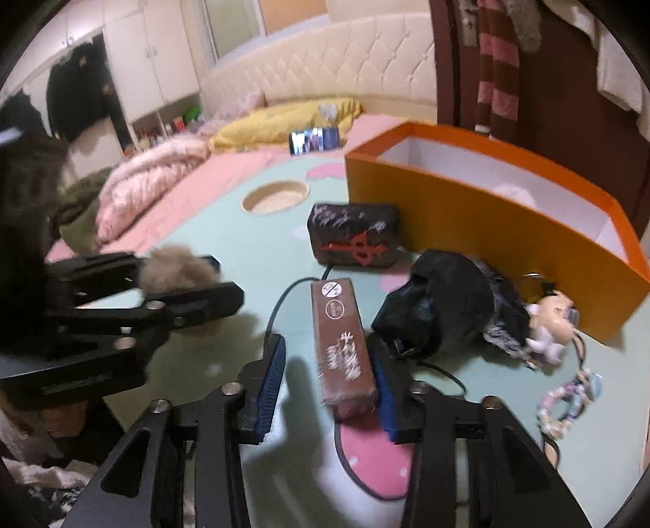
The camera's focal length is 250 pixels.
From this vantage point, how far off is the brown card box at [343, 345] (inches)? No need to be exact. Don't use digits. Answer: three inches
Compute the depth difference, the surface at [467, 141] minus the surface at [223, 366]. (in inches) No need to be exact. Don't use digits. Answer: two inches
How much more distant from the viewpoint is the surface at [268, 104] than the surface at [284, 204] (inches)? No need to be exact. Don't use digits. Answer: thirty-three inches
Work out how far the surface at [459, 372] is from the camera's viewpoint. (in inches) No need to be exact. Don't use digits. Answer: four inches
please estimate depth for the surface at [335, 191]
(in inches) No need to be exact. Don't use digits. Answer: ten inches
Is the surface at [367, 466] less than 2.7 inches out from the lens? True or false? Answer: false
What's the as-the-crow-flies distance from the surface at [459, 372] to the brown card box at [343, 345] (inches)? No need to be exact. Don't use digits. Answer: three inches
